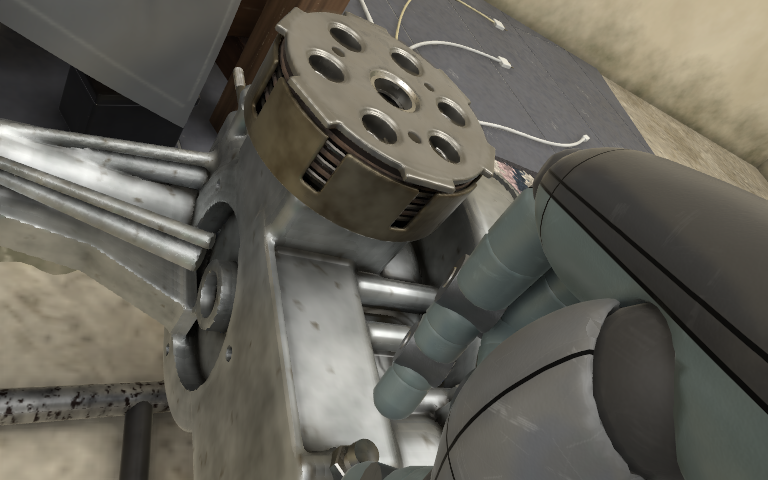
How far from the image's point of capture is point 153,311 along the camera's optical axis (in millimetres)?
348

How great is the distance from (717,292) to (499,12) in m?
2.044

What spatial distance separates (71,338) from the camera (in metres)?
0.507

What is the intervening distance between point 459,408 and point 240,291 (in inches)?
7.37

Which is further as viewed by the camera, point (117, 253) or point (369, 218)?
point (117, 253)

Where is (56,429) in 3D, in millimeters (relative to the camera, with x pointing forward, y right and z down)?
(456, -257, 149)

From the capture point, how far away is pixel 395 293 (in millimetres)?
302

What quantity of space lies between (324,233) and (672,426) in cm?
20.2

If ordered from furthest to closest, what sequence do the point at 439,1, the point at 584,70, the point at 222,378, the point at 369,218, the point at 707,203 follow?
the point at 584,70 > the point at 439,1 > the point at 222,378 > the point at 369,218 > the point at 707,203

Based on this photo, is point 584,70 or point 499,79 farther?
point 584,70

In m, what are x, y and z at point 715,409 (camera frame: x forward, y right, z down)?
(0.068, 0.039, 0.020)

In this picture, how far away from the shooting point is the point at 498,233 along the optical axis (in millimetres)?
160

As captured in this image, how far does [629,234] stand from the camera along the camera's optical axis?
96 millimetres

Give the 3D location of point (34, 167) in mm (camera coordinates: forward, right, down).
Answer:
(325, -195, -41)

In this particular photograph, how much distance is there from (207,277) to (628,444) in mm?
286

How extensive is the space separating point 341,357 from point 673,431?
0.595 feet

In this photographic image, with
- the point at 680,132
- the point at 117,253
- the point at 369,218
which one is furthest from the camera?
the point at 680,132

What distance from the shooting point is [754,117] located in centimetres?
255.0

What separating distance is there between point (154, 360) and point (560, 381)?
517 millimetres

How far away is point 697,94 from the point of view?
2.394 meters

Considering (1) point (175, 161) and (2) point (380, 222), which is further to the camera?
(1) point (175, 161)

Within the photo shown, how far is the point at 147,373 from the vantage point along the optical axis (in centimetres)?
52.4

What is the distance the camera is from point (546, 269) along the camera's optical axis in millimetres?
161
